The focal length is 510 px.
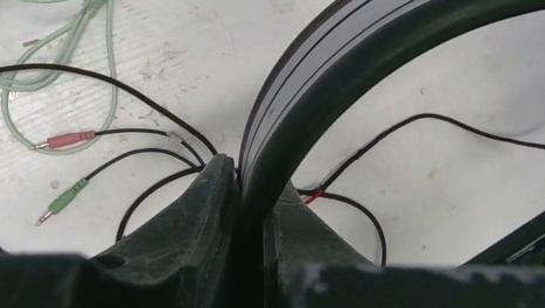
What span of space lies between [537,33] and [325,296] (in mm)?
587

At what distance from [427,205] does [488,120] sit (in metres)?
0.111

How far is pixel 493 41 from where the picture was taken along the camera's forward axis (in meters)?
0.512

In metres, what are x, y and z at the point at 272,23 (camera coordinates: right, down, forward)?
(0.000, -0.115, 0.437)

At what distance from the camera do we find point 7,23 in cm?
37.1

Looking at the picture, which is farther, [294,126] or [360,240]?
[360,240]

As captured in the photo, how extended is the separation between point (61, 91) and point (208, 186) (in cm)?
31.5

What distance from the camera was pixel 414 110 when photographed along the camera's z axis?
19.21 inches

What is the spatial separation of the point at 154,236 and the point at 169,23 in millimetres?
350

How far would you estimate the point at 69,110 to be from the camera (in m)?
0.390

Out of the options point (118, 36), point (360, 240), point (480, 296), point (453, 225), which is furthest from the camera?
point (453, 225)

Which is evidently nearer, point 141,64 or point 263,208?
point 263,208

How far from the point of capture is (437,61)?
492 mm

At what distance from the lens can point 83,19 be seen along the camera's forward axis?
0.380m

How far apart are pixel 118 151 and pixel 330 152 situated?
18.6 centimetres

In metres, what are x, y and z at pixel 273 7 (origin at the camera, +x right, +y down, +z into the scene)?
(0.001, -0.129, 0.436)

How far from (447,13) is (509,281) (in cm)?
6.3

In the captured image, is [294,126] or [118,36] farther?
[118,36]

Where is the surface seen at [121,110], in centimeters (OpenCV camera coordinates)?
(-12.1, -3.5, 40.2)

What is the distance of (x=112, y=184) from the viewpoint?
0.404 m

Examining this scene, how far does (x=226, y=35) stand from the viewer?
425mm

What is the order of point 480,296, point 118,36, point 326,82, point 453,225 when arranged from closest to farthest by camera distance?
point 480,296 → point 326,82 → point 118,36 → point 453,225

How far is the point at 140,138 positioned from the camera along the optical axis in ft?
1.340
